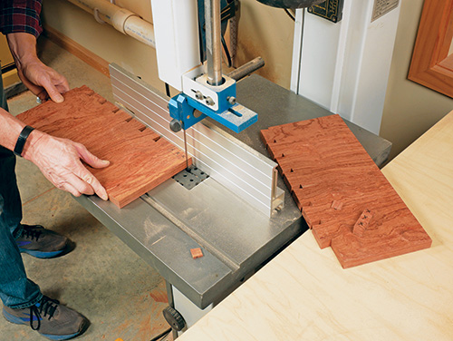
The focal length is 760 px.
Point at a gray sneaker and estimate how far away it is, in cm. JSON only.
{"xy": [41, 242], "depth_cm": 345.5}
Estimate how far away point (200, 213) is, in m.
2.322
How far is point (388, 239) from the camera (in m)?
2.191
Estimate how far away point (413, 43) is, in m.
2.870
